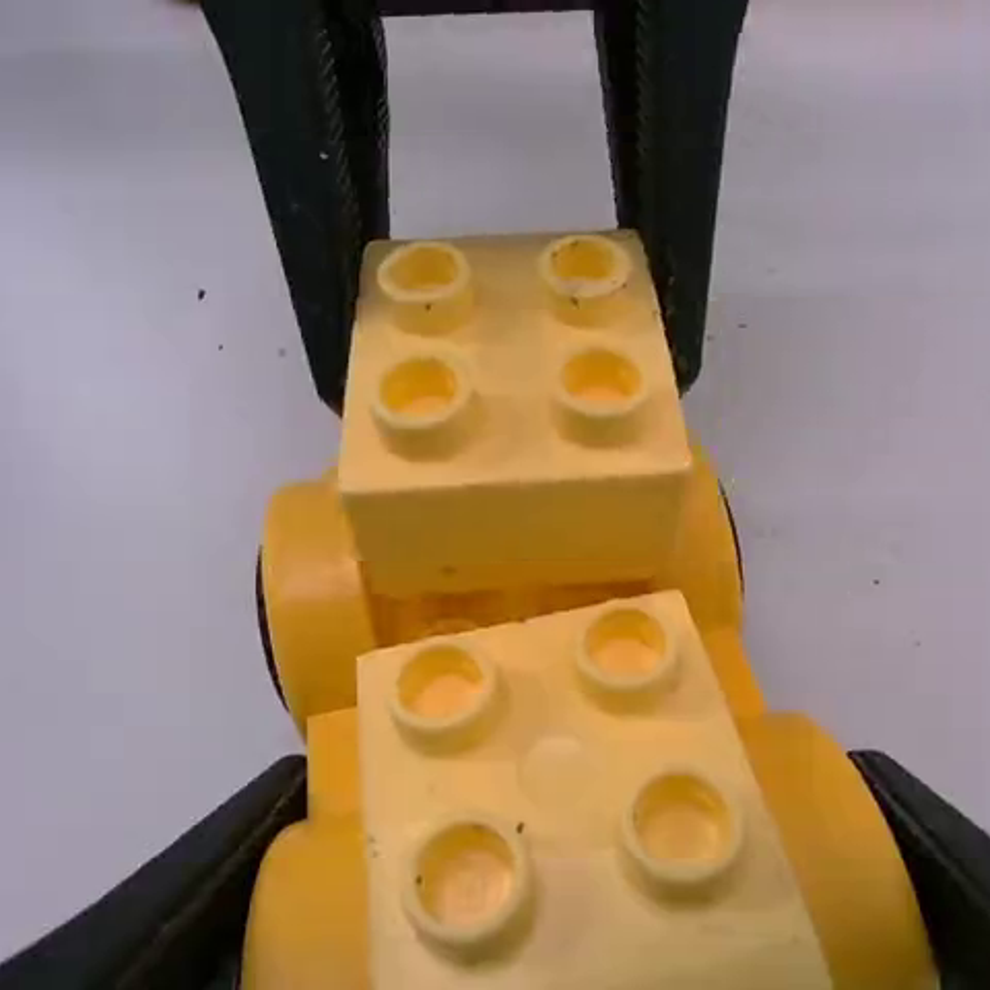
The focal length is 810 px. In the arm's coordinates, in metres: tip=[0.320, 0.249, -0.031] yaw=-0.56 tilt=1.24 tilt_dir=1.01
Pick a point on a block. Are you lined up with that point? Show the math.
Block: pixel (570, 830)
Spot straight below the gripper: (594, 801)
Offset right in the image ~ -0.003 m
Offset up in the image ~ -0.015 m
Image right, in the arm's axes = (cos(yaw), sin(yaw)) = (cos(-0.56), sin(-0.56)) = (0.847, -0.531)
Image up, in the arm's axes = (-sin(yaw), cos(yaw)) = (0.531, 0.847)
Move = offset right * image right + offset up * image up = -0.003 * (0.847, -0.531) + (-0.015) * (0.531, 0.847) = (-0.011, -0.011) m
New position = tip + move = (0.320, 0.249) + (-0.011, -0.011) = (0.309, 0.238) m
Distance to move = sqrt((-0.011)**2 + (-0.011)**2) = 0.016 m
Lined up (within 0.02 m)? 0.016 < 0.02, so yes
